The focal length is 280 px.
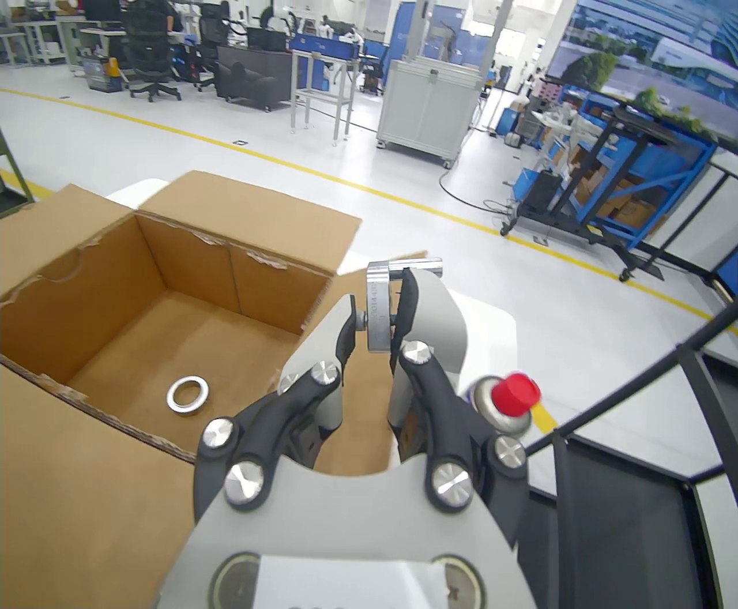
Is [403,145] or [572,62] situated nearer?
[572,62]

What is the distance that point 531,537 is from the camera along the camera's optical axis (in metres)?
0.72

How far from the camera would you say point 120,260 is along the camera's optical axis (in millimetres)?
373

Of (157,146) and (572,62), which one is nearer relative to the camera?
(572,62)

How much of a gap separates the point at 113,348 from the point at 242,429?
45.6 centimetres

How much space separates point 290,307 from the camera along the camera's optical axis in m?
0.40

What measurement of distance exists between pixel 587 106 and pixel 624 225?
1671 mm

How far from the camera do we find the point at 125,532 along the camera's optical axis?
154 millimetres

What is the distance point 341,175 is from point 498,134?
139.55 inches

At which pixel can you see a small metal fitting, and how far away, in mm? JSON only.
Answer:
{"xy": [377, 300], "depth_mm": 121}

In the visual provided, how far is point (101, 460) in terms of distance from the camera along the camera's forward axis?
7.04 inches

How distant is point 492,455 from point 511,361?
49.9 cm

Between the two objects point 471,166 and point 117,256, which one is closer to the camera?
point 117,256

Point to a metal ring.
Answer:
[188, 395]

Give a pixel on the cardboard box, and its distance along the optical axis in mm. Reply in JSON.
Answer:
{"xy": [191, 254], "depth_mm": 399}

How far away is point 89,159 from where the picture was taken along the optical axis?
2.02m

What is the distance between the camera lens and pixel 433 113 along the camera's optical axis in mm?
2658

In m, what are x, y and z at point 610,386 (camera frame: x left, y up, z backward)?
(-1.174, -0.432, -1.192)

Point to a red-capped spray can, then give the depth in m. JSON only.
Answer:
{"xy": [508, 397], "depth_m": 0.239}

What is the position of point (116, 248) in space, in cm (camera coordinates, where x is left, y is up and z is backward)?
(32.8, 6.2, -36.1)

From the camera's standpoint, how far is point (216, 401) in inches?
14.45
